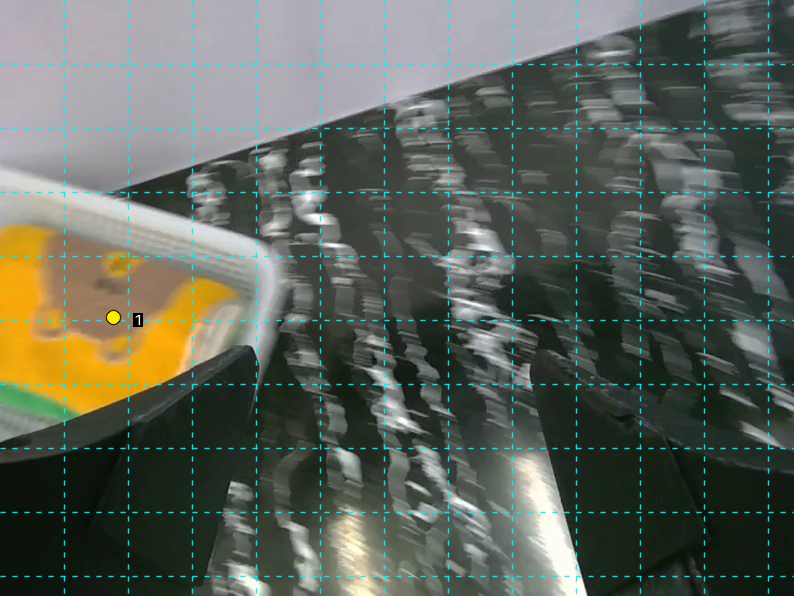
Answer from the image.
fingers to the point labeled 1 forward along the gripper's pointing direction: 166 millimetres.
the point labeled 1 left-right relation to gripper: Left.
